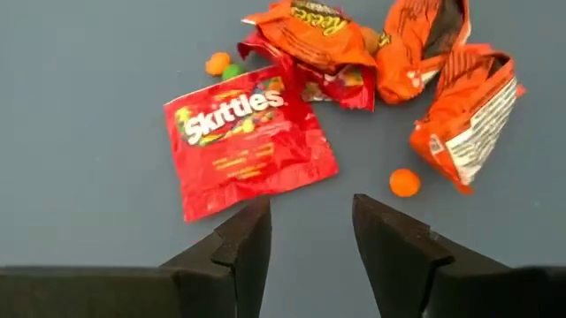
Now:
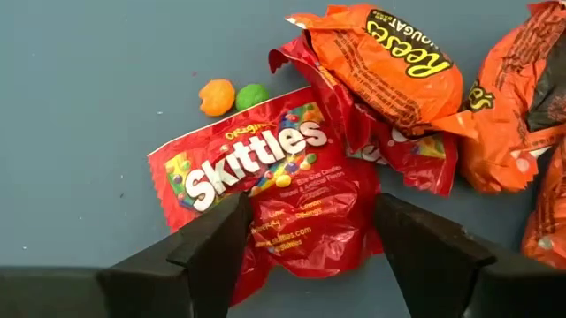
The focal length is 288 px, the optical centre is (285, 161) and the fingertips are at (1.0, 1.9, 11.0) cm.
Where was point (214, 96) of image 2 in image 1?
[215, 63]
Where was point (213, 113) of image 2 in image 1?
[214, 73]
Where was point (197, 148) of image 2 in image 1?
[196, 104]
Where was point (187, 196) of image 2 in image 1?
[185, 134]
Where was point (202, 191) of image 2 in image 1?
[195, 131]
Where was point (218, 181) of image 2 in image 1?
[206, 126]
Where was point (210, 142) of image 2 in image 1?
[205, 100]
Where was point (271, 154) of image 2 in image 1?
[243, 110]
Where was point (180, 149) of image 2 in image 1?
[185, 103]
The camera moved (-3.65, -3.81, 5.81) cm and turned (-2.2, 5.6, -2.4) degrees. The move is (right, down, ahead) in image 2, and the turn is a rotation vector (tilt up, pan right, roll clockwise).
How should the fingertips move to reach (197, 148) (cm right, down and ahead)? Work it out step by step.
Match in image 1: (196, 104)
Lens distortion: small
Without the rotation = (196, 104) rotated by (2.2, -5.6, 2.4) degrees = (166, 86)
Shift in y = 86 − 148 = -62 px
Pixels from centre = 86 − 161 = -75 px
Depth = (focal length × move down − pixels from centre × move ahead) ÷ shift = (288 × (-3.81) − (-75) × 5.81) ÷ (-62) = (-1097.28 − (-435.75)) ÷ (-62) = -661.53 ÷ (-62) = 10.7 cm
Right of the camera = (x − centre x) × depth ÷ focal length = (197 − 285) × 10.7 ÷ 288 = -3.3 cm
Down from the camera = (y − centre y) × depth ÷ focal length = (148 − 161) × 10.7 ÷ 288 = -0.5 cm
Offset = (right, down, depth) − fingertips = (-3.3, -0.5, 10.7) − (1.0, 1.9, 11.0) = (-4.3, -2.4, -0.3) cm
If I closed now, would that point be between the fingertips? no
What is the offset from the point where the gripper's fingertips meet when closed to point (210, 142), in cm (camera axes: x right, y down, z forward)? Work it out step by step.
Match in image 1: (205, 100)
Lens distortion: small
Without the rotation = (205, 100) rotated by (2.2, -5.6, 2.4) degrees = (176, 82)
Shift in y = 82 − 142 = -60 px
Pixels from centre = 82 − 161 = -79 px
Depth = (focal length × move down − pixels from centre × move ahead) ÷ shift = (288 × (-3.81) − (-79) × 5.81) ÷ (-60) = (-1097.28 − (-458.99)) ÷ (-60) = -638.29 ÷ (-60) = 10.6 cm
Right of the camera = (x − centre x) × depth ÷ focal length = (210 − 285) × 10.6 ÷ 288 = -2.8 cm
Down from the camera = (y − centre y) × depth ÷ focal length = (142 − 161) × 10.6 ÷ 288 = -0.7 cm
Offset = (right, down, depth) − fingertips = (-2.8, -0.7, 10.6) − (1.0, 1.9, 11.0) = (-3.8, -2.6, -0.4) cm
If I closed now, would that point be between the fingertips? no
